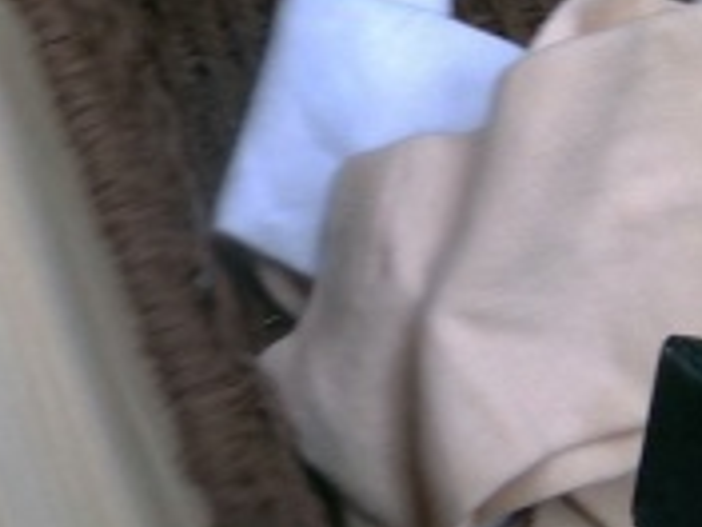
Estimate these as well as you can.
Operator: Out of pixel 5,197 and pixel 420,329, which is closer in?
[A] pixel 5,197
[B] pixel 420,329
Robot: B
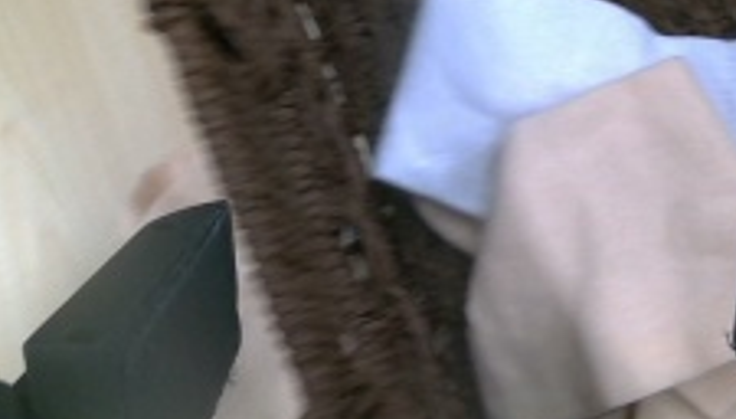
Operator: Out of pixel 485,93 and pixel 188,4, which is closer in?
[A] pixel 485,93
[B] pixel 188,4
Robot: B
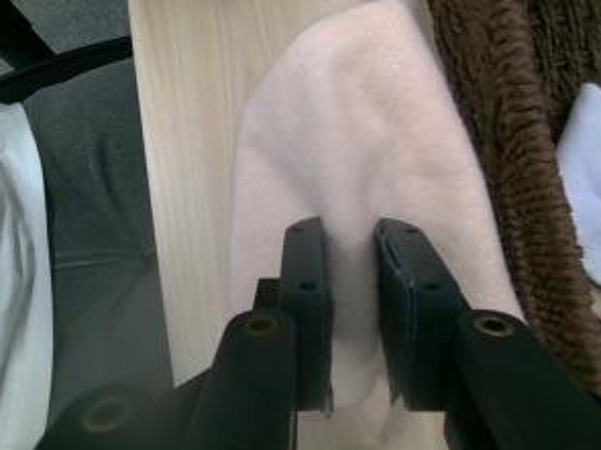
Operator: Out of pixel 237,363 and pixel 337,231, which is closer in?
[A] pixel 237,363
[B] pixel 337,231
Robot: A
